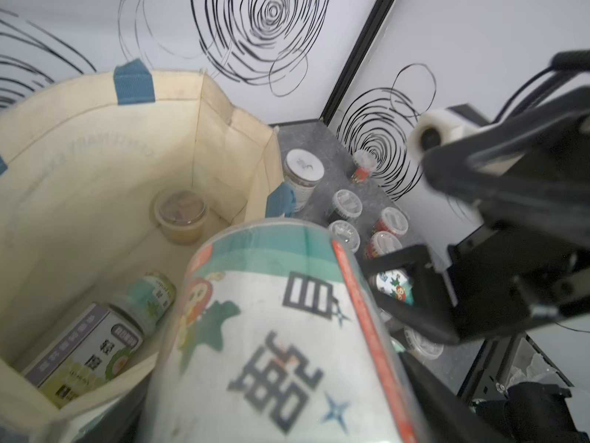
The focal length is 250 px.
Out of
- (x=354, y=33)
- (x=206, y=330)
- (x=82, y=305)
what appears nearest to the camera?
(x=206, y=330)

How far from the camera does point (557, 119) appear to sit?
0.095 m

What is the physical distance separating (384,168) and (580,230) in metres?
0.740

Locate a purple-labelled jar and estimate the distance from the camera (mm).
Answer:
[89, 345], 243 mm

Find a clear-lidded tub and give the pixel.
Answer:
(181,215)

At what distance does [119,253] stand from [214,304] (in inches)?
15.20

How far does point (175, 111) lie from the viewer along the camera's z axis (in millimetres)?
309

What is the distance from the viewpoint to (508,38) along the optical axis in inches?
19.95

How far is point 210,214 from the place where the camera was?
464 millimetres

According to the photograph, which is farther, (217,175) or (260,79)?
(260,79)

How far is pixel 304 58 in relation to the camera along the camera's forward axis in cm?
63.8

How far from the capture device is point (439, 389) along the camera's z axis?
0.240 ft

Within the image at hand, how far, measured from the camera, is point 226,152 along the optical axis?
344 mm

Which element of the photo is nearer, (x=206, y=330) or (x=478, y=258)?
(x=206, y=330)

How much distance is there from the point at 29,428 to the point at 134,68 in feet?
0.928

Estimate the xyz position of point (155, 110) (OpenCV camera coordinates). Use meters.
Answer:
(-0.167, -0.125, 0.294)

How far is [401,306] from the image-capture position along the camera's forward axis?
0.165 meters

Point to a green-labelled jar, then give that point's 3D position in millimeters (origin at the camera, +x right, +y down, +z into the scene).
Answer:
(148, 295), at (-182, 86, 302)

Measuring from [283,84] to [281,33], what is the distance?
0.120m

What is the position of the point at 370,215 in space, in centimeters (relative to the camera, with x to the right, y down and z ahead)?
(19.5, -1.3, 65.2)
